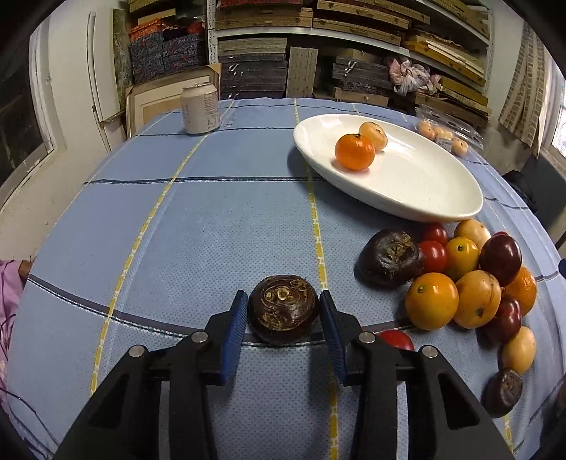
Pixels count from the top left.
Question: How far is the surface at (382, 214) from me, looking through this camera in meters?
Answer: 0.195

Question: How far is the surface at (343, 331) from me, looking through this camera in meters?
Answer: 0.084

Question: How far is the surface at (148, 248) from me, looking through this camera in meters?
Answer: 0.159

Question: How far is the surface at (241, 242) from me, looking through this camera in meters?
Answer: 0.168

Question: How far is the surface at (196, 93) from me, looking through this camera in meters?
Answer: 0.268

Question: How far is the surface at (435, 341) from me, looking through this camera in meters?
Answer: 0.113

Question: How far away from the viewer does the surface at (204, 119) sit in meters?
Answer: 0.304

